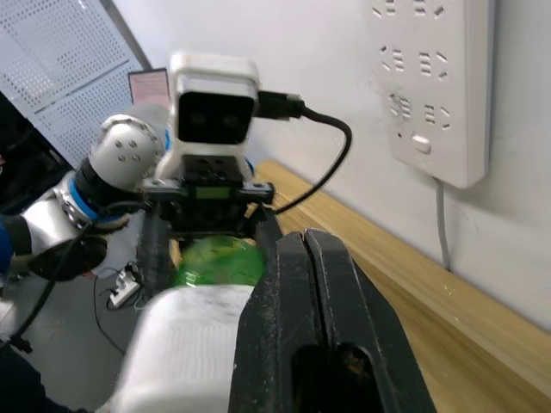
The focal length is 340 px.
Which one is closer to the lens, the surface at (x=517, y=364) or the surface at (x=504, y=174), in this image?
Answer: surface at (x=504, y=174)
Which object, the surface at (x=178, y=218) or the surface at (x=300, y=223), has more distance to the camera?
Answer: surface at (x=300, y=223)
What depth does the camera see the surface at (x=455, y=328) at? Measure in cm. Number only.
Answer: 35.8
